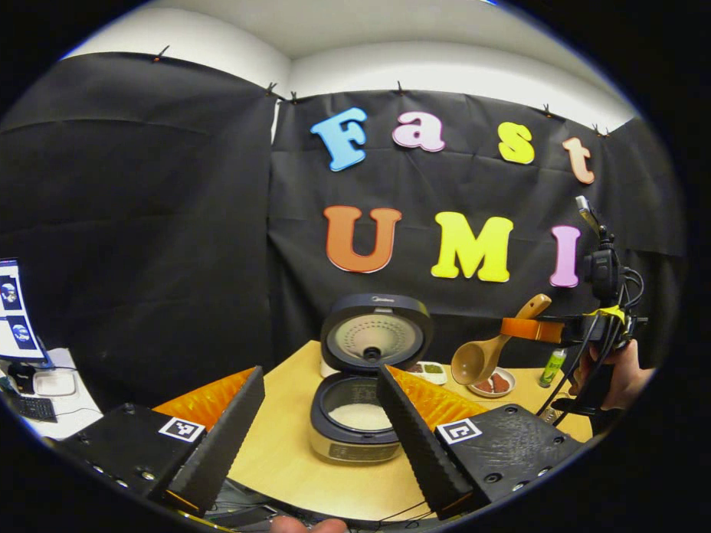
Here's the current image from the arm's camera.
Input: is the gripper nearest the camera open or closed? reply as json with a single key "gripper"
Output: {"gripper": "open"}
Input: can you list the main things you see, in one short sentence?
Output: there's an open rice cooker, a wooden ladle held by a second gripper, a bowl of reddish food, a green bottle, a dish with green bits in it, a monitor off to the side and colourful letters on black cloth.
Input: How far off is pixel 223,319 from whoever took this picture?
Output: 845 mm
Input: how about the black cloth wall @ 147,217, is it farther than 900 mm from the camera
Return a boolean.
Output: false
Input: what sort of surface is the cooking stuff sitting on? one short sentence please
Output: it's sitting on a light wooden table.
